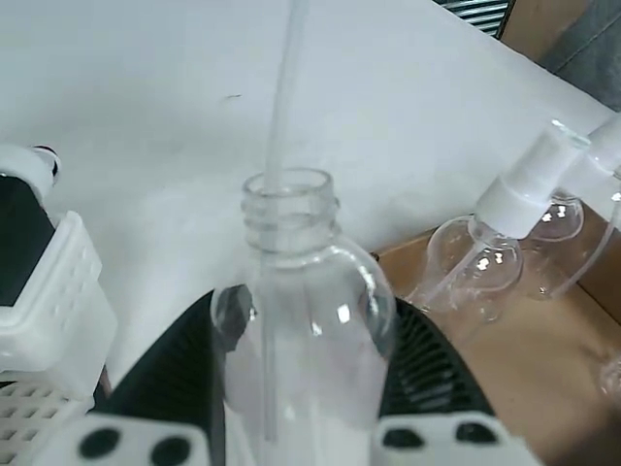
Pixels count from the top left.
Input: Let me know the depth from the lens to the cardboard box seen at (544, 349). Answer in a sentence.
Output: The cardboard box seen at (544, 349) has a depth from the camera of 26.5 cm.
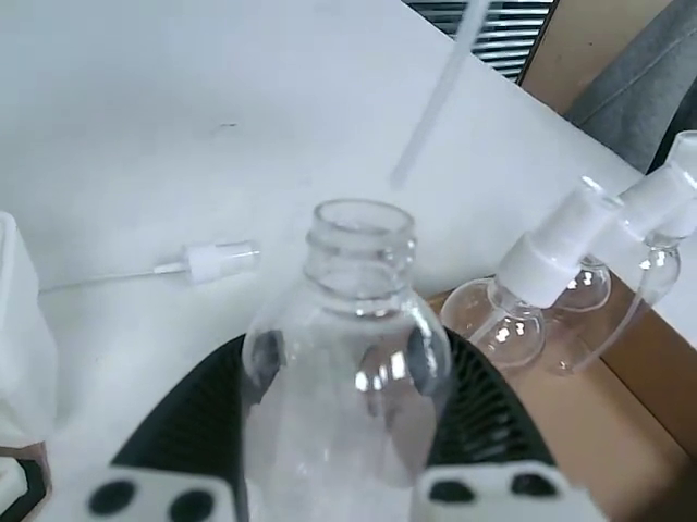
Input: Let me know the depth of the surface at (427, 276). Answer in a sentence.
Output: The surface at (427, 276) has a depth from the camera of 33.4 cm.
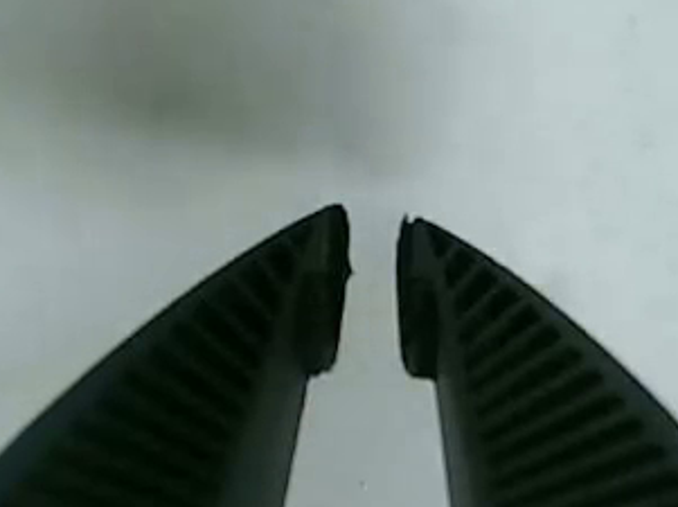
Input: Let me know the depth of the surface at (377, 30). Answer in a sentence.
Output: The surface at (377, 30) has a depth from the camera of 13.0 cm.
